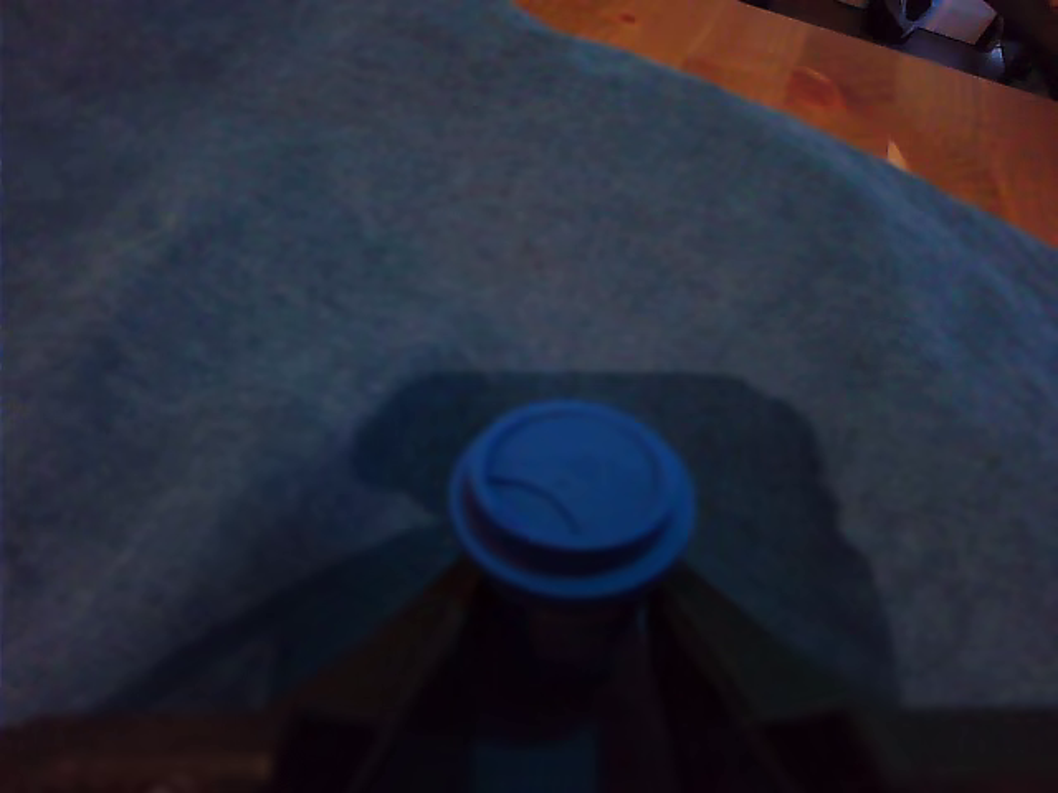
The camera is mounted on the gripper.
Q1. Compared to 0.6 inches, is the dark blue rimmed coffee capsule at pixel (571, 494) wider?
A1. yes

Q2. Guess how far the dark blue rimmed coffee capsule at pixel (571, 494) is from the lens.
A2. roughly 9.9 centimeters

